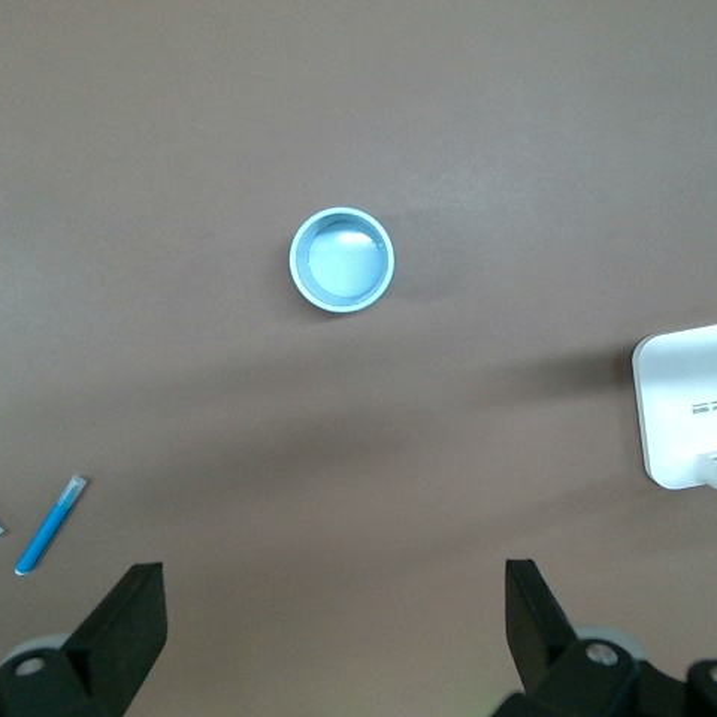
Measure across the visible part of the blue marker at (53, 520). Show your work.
True size ≈ 13.2 cm
Opposite edges: (19, 574), (82, 477)
Size in the image = √((82 − 19)² + (574 − 477)²) = 116 px
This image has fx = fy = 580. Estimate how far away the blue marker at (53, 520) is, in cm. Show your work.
Distance from the camera = focal length × true size ÷ size in the image = 580 × 13.2 ÷ 116 = 66.0 cm
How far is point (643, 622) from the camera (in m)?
0.649
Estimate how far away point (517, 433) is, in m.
0.618
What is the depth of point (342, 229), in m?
0.579
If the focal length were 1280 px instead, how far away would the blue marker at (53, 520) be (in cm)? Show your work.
Distance from the camera = focal length × true size ÷ size in the image = 1280 × 13.2 ÷ 116 = 145.7 cm
